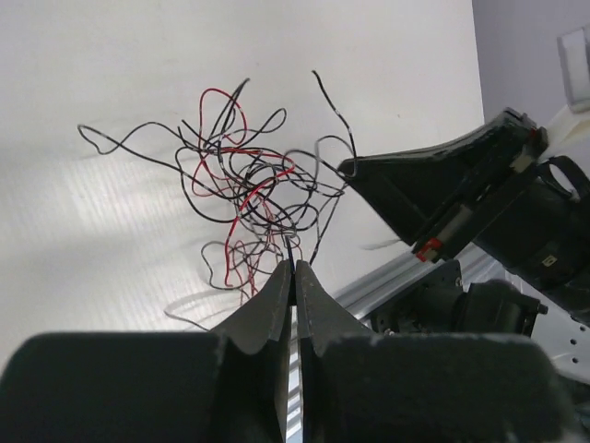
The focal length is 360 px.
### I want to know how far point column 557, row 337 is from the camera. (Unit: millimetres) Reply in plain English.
The camera is separated from point column 557, row 337 by 389 mm.

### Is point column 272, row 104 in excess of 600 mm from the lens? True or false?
false

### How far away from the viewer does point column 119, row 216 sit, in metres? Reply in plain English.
The camera is separated from point column 119, row 216 by 0.288 m.

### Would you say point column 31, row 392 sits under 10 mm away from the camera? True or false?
false

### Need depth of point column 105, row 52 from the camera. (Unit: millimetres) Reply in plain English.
Looking through the camera, point column 105, row 52 is about 276 mm away.

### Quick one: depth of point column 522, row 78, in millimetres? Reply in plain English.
From the viewpoint of this photo, point column 522, row 78 is 600 mm away.

